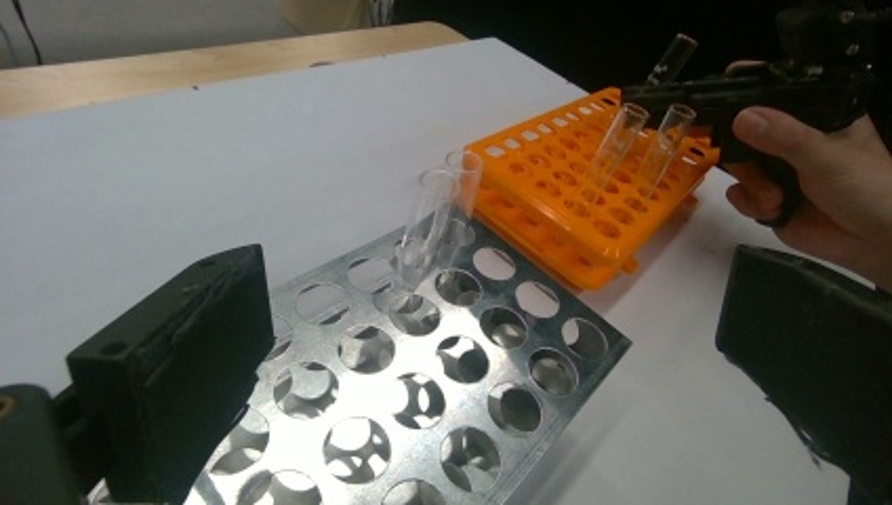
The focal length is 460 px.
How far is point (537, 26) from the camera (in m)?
1.224
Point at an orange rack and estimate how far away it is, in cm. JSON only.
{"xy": [581, 236], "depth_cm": 26.7}
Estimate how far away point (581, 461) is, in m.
0.219
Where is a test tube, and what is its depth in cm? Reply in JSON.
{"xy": [680, 116], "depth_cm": 27.2}
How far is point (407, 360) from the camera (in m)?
0.150
